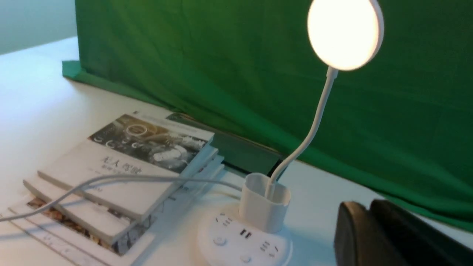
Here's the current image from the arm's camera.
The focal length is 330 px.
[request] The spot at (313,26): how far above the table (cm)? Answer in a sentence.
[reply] Its height is 30.7 centimetres.
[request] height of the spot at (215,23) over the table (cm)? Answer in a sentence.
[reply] Its height is 22.2 centimetres.
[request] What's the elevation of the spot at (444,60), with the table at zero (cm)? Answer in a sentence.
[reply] Its height is 25.7 centimetres.
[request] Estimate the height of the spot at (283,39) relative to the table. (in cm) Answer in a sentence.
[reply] It's 22.5 centimetres up.
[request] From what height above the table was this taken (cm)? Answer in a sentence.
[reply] The camera is at 38.8 centimetres.
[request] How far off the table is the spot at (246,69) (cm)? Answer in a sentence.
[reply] Its height is 15.0 centimetres.
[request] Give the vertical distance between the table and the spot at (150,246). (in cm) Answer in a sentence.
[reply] It's 0.0 centimetres up.
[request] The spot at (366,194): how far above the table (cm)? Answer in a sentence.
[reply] Its height is 0.0 centimetres.
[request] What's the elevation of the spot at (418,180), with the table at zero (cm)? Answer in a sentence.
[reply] It's 4.8 centimetres up.
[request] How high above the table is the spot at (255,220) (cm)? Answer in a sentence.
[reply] Its height is 4.2 centimetres.
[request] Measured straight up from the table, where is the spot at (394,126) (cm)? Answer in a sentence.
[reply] Its height is 12.9 centimetres.
